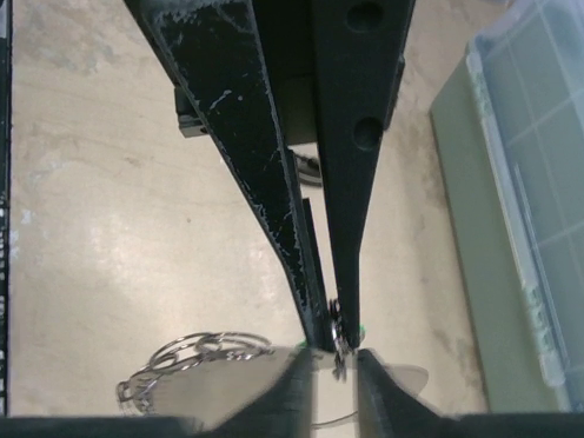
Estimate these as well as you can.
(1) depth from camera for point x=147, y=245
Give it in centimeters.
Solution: Around 44.1 centimeters.
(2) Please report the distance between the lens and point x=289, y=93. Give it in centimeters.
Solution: Somewhere near 15.3 centimeters.
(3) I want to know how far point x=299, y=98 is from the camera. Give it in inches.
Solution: Roughly 6.2 inches.
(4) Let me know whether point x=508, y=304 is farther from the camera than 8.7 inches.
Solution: Yes
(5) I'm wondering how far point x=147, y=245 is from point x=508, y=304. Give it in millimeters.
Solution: 325 millimeters
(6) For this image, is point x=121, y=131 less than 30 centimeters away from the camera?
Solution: No
